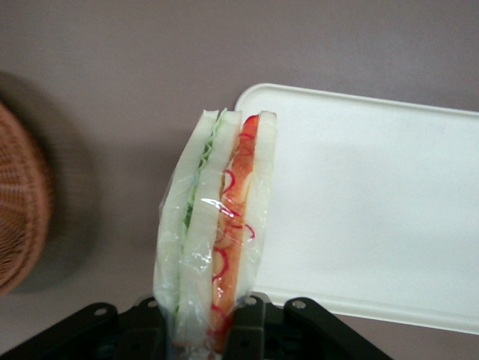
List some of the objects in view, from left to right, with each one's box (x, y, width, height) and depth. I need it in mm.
brown wicker basket: [0, 103, 52, 193], 313 mm
white tray: [236, 84, 243, 250], 356 mm

